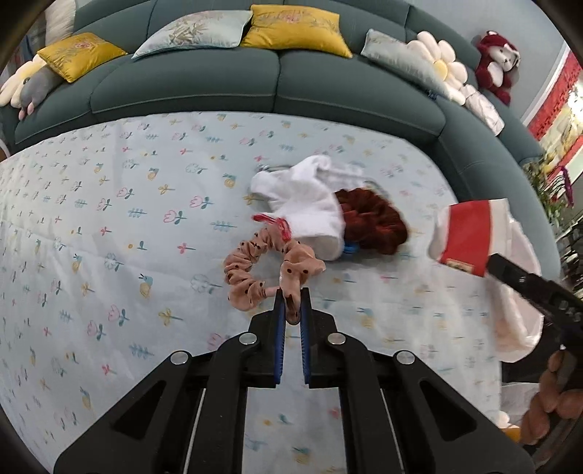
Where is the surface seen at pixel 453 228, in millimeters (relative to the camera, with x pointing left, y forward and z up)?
(-151, 170, 8)

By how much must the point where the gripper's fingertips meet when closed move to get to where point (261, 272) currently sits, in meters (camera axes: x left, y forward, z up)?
(0.026, 0.056, 0.005)

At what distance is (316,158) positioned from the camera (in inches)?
9.00

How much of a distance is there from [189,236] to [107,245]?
92 mm

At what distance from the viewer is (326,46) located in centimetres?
61.2

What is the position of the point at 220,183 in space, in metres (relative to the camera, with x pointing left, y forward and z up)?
(0.076, 0.225, 0.056)

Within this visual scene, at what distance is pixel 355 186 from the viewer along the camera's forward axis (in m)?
0.250

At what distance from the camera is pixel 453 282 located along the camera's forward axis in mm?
217

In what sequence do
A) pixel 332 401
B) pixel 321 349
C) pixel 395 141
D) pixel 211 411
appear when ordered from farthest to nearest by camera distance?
1. pixel 395 141
2. pixel 332 401
3. pixel 321 349
4. pixel 211 411

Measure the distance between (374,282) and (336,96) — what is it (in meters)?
0.644

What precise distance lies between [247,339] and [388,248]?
16.4 centimetres

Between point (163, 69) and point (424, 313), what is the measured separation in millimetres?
877

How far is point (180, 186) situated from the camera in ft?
0.705

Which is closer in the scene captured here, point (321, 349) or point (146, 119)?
point (321, 349)

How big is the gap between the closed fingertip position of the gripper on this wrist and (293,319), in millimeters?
18

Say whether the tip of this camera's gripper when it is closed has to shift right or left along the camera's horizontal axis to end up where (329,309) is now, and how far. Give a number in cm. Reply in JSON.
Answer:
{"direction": "right", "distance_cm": 3.2}

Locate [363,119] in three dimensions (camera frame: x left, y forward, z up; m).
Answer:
(-0.250, 0.683, 0.413)

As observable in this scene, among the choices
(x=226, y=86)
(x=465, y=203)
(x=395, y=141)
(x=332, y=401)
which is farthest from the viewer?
(x=226, y=86)

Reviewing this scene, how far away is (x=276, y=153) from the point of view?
262 mm

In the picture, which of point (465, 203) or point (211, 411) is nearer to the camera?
point (211, 411)

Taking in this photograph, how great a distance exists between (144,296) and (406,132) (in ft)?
3.063

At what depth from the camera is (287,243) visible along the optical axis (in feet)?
0.458

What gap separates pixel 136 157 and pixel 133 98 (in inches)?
21.29

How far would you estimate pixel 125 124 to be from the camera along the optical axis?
0.251 meters

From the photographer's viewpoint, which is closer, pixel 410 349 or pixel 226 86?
pixel 410 349

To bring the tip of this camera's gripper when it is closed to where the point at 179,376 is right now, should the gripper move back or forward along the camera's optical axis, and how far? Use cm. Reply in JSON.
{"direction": "back", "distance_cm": 7.7}

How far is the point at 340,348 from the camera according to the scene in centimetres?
7.1
